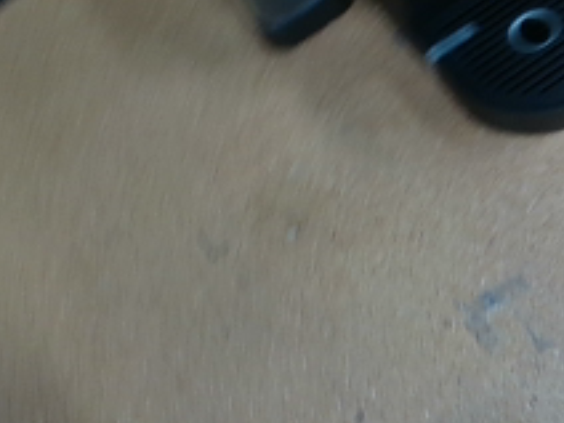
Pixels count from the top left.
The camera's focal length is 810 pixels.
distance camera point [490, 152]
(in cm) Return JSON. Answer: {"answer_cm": 52.1}
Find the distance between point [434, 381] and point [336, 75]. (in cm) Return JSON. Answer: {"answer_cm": 22.5}
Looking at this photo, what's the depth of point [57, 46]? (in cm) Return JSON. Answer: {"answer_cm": 66.2}
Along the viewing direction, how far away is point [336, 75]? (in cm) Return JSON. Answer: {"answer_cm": 57.6}
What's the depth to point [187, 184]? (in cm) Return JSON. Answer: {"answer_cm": 57.9}
